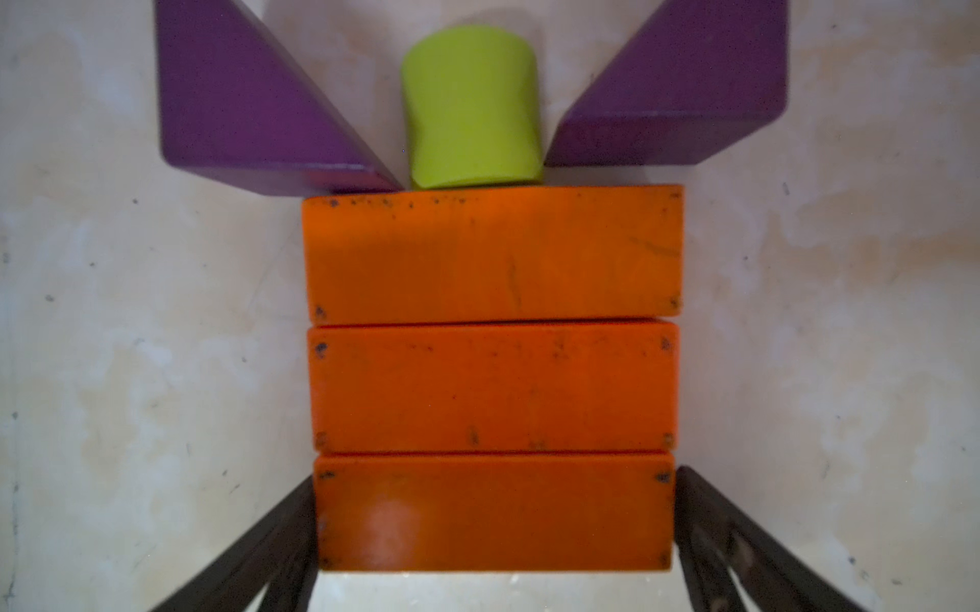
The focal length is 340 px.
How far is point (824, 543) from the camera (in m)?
0.10
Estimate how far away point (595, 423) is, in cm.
8.4
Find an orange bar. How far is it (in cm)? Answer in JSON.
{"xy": [512, 253], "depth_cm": 8.2}
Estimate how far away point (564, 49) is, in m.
0.09
